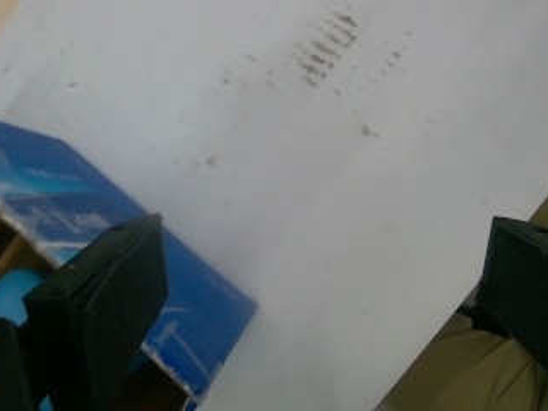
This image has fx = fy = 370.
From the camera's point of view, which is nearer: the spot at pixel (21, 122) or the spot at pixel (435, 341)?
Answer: the spot at pixel (21, 122)
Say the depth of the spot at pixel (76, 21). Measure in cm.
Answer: about 36.2 centimetres
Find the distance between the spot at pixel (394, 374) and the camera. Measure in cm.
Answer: about 33.0 centimetres
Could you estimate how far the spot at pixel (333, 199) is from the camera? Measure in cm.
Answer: about 33.7 centimetres
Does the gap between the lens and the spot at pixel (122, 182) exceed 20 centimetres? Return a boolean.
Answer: true
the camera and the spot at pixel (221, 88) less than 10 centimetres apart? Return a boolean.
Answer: false
